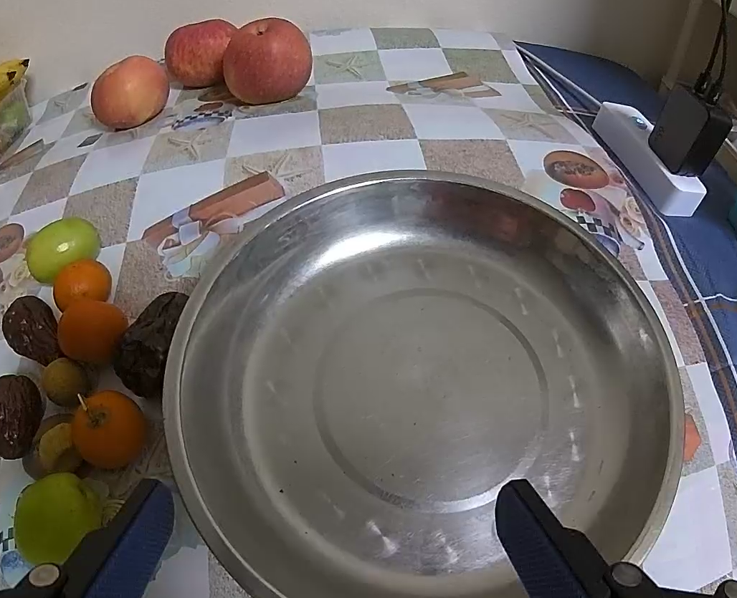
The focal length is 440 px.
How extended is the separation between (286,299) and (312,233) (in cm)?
3.8

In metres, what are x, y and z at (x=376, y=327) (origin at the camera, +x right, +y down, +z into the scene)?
(0.004, 0.014, 0.221)

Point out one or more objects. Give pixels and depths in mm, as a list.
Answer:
- steel plate (656, 331): 186 mm

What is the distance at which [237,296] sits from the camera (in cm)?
20.6

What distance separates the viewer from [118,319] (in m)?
0.196

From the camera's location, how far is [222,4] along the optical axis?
0.394 m

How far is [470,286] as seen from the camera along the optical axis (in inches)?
9.30

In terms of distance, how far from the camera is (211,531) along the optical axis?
13.2 cm

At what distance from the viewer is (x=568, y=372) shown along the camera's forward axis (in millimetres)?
208

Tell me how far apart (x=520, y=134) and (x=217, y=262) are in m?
0.241

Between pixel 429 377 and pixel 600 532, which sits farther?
pixel 429 377

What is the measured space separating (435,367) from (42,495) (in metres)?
0.193

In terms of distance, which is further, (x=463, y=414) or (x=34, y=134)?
(x=34, y=134)

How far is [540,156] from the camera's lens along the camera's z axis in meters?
0.294

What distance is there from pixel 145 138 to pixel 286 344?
245 mm

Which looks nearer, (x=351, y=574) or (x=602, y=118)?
(x=351, y=574)

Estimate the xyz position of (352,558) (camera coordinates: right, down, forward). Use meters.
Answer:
(-0.005, 0.104, 0.155)

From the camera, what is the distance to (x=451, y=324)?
0.734 feet
